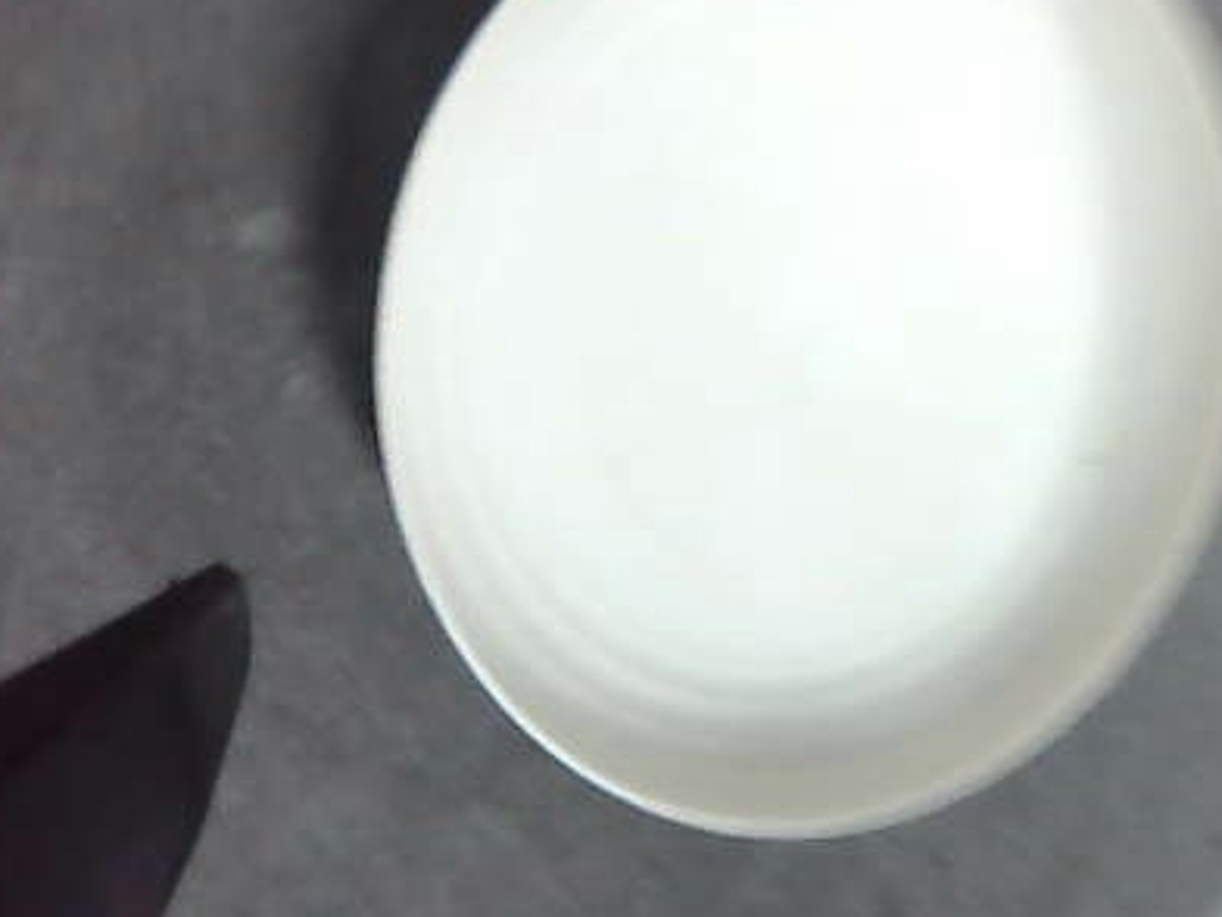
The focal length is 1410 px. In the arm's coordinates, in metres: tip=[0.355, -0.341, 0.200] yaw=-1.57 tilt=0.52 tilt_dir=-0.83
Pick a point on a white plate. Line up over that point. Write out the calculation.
White plate: at (818, 319)
Where the gripper would land: (455, 400)
Gap right in the picture ≈ 0.081 m
Gap up in the picture ≈ 0.012 m
Picture right, in the arm's axes = (cos(yaw), sin(yaw)) = (cos(-1.57), sin(-1.57)) = (0.001, -1.000)
Picture up, in the arm's axes = (-sin(yaw), cos(yaw)) = (1.000, 0.001)
Move = gap right × picture right + gap up × picture up = 0.081 × (0.001, -1.000) + 0.012 × (1.000, 0.001) = (0.012, -0.081) m
New position = tip + move = (0.355, -0.341) + (0.012, -0.081) = (0.367, -0.422) m
Distance to move = √(0.012² + (-0.081)²) = 0.082 m
Lined up already (within 0.02 m)? 0.082 ≥ 0.02, so no
